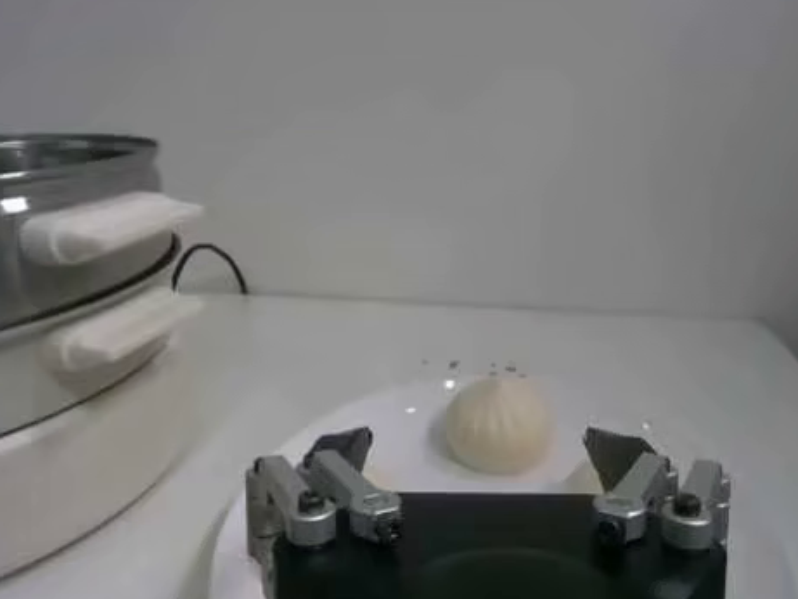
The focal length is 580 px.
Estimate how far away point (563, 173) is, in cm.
63.1
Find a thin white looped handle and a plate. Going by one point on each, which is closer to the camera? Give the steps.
Thin white looped handle: pixel (68, 238), depth ≈ 26.7 cm
Plate: pixel (409, 464), depth ≈ 41.3 cm
Compare the depths: 26.7 < 41.3
Answer: thin white looped handle
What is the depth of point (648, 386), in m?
0.53
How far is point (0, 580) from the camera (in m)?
0.33
